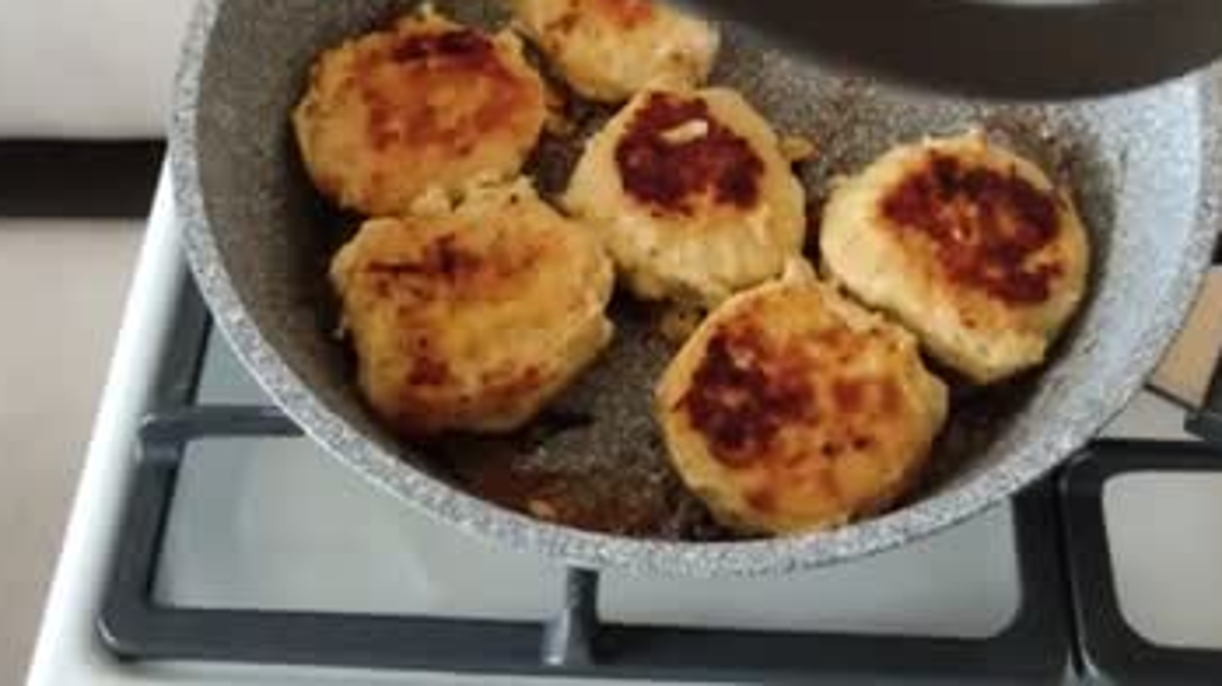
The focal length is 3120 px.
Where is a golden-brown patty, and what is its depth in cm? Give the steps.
Pixel: (800, 411)
Edges: (660, 411), (943, 407)
Size in pixels = sqrt((943 - 660)**2 + (411 - 407)**2) = 283 px
Actual size ~ 7.0 cm
Distance from the camera = focal length * actual size / size in pixels = 3120 * 7.0 / 283 = 77.2 cm
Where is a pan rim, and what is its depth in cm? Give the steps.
Pixel: (589, 540)
Edges: (190, 246), (1094, 435)
Size in pixels = sqrt((1094 - 190)**2 + (435 - 246)**2) = 924 px
Actual size ~ 21.1 cm
Distance from the camera = focal length * actual size / size in pixels = 3120 * 21.1 / 924 = 71.2 cm
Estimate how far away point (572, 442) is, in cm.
80.9
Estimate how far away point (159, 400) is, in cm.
79.5
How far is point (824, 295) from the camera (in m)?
0.800
